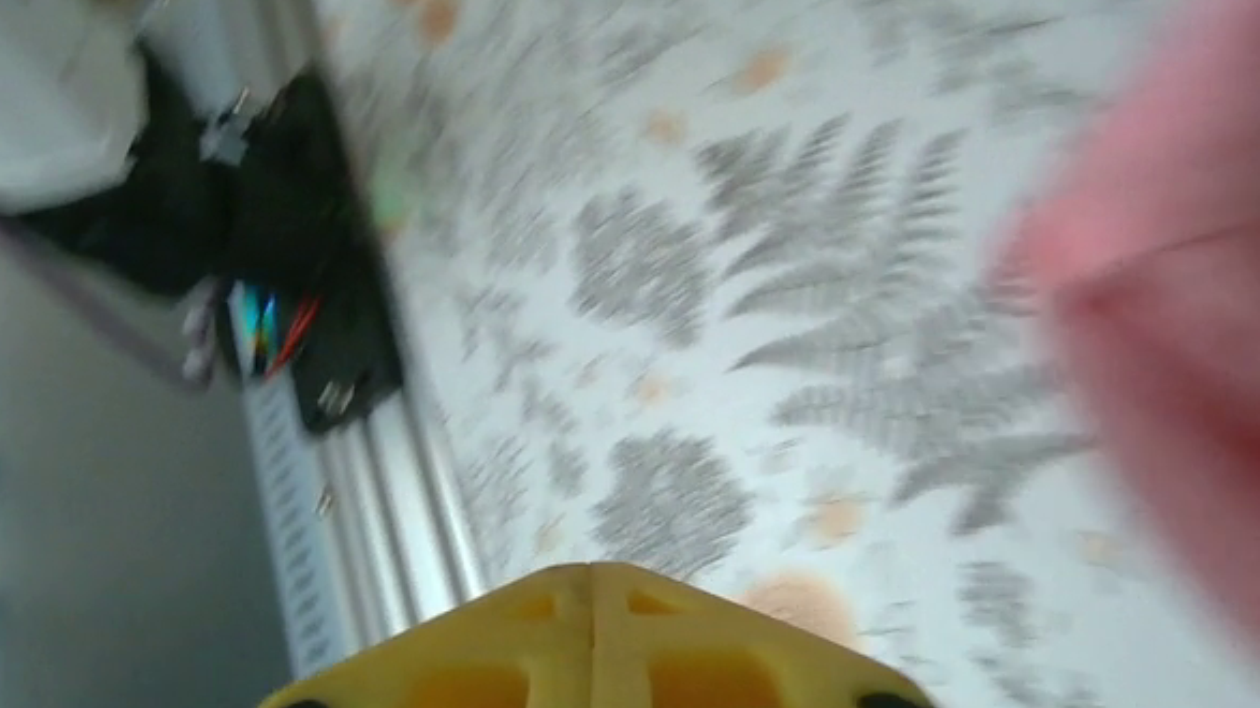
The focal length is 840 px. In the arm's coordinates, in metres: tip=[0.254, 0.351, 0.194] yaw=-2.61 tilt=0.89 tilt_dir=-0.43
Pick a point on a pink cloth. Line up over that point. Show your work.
Pink cloth: at (1138, 252)
Where the gripper would land: (956, 535)
Gap right in the image ≈ 0.055 m
Gap up in the image ≈ 0.072 m
Image right, in the arm's axes = (cos(yaw), sin(yaw)) = (cos(-2.61), sin(-2.61)) = (-0.862, -0.507)
Image up, in the arm's axes = (-sin(yaw), cos(yaw)) = (0.507, -0.862)
Move = gap right · image right + gap up · image up = 0.055 · (-0.862, -0.507) + 0.072 · (0.507, -0.862) = (-0.011, -0.090) m
Target = tip + move = (0.254, 0.351) + (-0.011, -0.090) = (0.243, 0.261) m
Distance to move = √((-0.011)² + (-0.090)²) = 0.091 m
Lined up before the move (within 0.02 m)? 0.091 ≥ 0.02, so no
